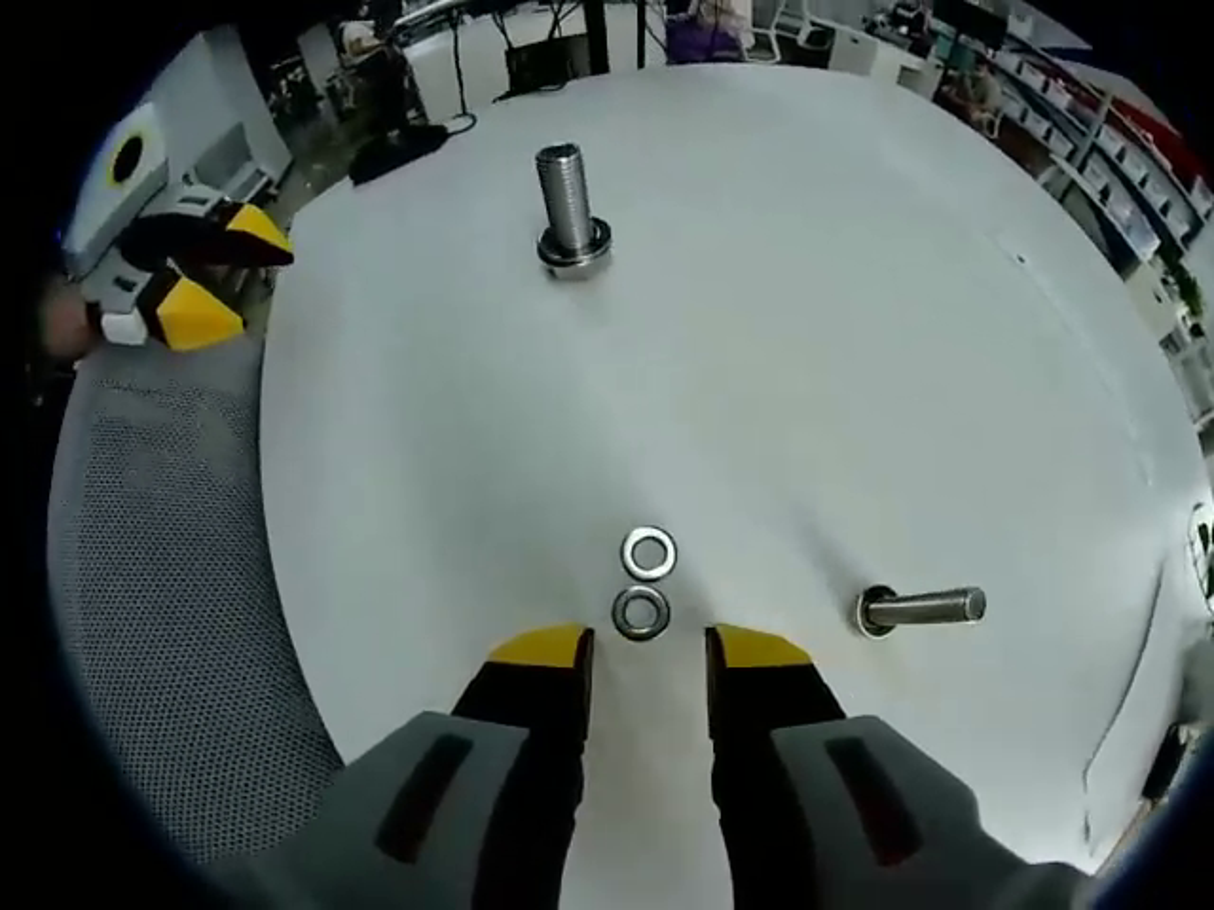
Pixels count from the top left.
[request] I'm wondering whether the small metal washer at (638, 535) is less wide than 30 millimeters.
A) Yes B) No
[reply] A) Yes
